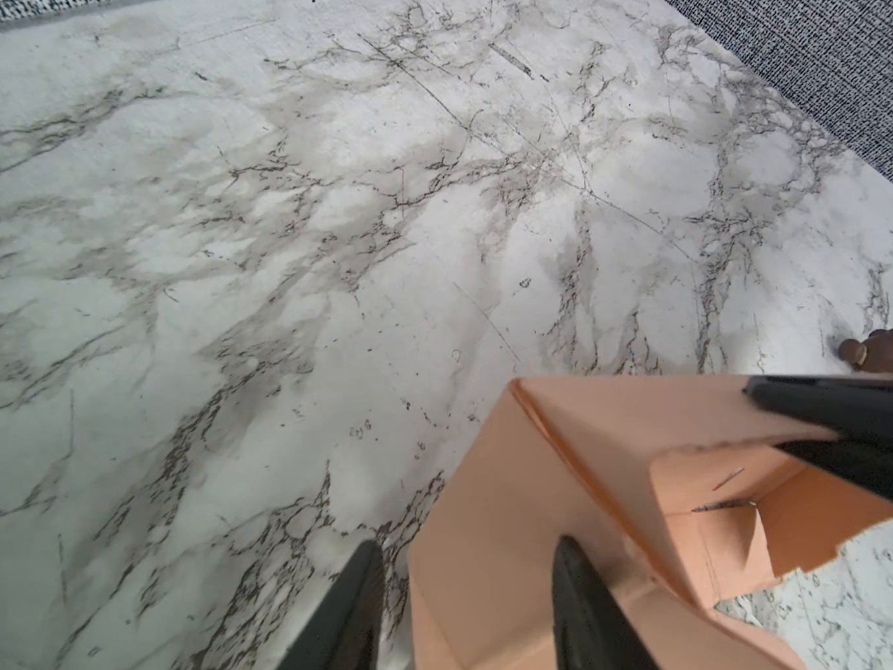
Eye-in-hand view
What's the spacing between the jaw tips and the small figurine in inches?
13.6
